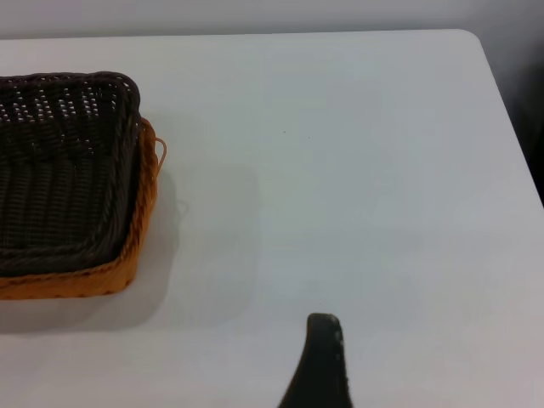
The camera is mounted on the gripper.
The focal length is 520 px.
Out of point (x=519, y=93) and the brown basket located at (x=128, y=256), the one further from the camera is point (x=519, y=93).
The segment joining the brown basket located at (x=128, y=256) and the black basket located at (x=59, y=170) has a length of 0.174 meters.
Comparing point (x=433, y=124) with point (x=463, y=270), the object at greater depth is point (x=433, y=124).
